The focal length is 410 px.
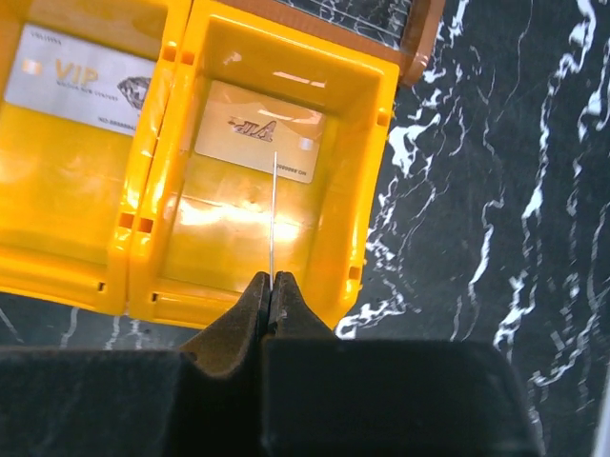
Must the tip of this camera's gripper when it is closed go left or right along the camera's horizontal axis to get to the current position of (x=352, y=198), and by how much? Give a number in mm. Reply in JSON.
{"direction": "right", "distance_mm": 39}

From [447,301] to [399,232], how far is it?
0.067 meters

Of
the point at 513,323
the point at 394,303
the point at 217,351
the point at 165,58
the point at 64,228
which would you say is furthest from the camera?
the point at 513,323

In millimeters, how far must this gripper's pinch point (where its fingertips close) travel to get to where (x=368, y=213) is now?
98

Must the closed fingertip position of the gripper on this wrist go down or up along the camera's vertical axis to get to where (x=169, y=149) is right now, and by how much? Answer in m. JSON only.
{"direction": "up", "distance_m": 0.059}

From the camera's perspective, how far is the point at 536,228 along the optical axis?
0.347 metres

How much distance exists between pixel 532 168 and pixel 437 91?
0.105 meters

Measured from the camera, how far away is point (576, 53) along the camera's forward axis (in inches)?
14.26

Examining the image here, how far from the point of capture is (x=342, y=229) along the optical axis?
242mm

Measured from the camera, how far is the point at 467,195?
33.4 centimetres

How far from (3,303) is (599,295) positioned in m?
0.460

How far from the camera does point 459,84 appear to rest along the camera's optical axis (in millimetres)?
335

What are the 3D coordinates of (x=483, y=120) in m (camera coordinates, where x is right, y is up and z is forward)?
(0.145, 0.088, 0.339)

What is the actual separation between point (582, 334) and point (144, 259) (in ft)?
1.180

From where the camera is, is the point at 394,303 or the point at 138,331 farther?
the point at 394,303

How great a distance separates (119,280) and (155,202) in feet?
0.158

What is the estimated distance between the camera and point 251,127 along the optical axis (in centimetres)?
29.1

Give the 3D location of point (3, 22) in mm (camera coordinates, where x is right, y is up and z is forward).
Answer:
(-179, 122, 239)

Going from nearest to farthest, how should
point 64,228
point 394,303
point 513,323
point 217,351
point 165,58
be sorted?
point 217,351
point 165,58
point 64,228
point 394,303
point 513,323

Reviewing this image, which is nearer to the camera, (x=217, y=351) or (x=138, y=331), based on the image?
(x=217, y=351)

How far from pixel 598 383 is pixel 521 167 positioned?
0.198 meters

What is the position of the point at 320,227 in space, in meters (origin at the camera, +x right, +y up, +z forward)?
(0.011, 0.001, 0.290)

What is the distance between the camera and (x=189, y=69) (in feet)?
0.694

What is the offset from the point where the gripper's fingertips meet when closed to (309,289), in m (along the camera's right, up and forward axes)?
(0.014, -0.023, 0.133)

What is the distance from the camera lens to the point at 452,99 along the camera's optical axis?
33.3 centimetres

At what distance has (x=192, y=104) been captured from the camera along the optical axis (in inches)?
8.75

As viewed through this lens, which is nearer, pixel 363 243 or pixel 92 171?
pixel 363 243
